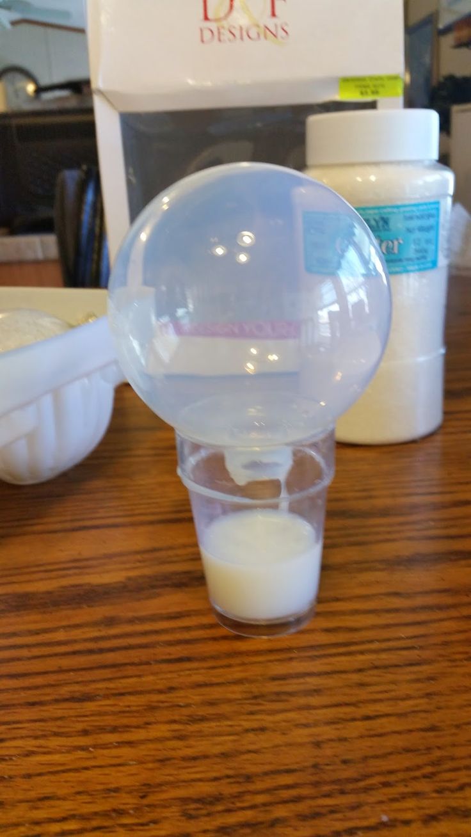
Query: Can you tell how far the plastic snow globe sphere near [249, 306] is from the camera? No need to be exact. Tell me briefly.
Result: Estimated at 0.32 metres.
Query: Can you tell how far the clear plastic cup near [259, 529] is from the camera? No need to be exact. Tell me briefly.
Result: Estimated at 0.32 metres.
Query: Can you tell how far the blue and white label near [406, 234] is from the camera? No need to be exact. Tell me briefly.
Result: Estimated at 0.41 metres.
